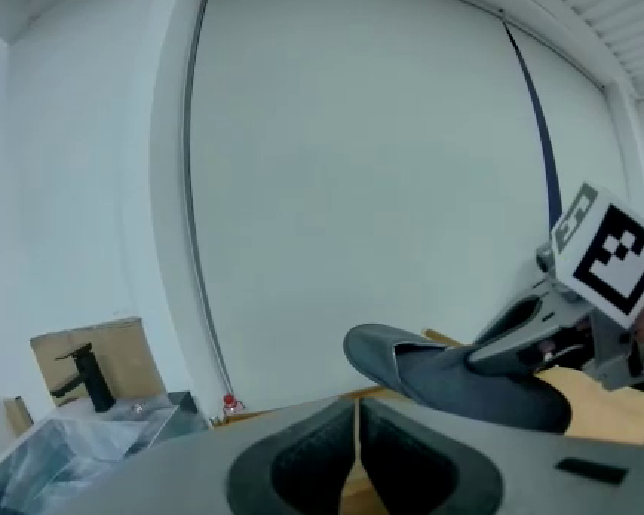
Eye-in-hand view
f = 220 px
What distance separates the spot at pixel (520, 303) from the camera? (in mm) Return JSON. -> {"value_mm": 167}
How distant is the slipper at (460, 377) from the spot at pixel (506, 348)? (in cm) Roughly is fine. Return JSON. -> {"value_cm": 6}
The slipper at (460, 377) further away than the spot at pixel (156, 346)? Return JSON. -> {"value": false}
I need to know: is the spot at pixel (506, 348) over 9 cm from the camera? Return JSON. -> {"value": true}
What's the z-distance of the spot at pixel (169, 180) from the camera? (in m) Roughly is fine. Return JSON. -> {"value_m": 0.59}
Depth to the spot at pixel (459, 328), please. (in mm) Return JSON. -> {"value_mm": 811}
